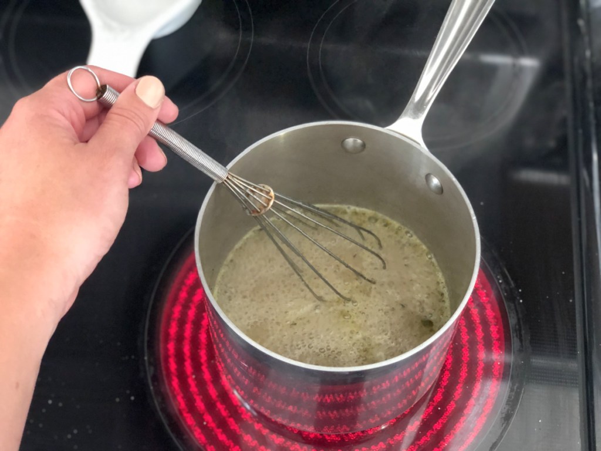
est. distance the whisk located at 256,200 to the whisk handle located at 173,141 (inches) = 2.5
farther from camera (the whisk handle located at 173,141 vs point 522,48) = point 522,48
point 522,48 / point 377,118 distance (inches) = 4.4
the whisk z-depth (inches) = 19.8
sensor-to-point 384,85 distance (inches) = 23.7
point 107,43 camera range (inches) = 21.6
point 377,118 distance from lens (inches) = 23.3
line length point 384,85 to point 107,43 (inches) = 6.9
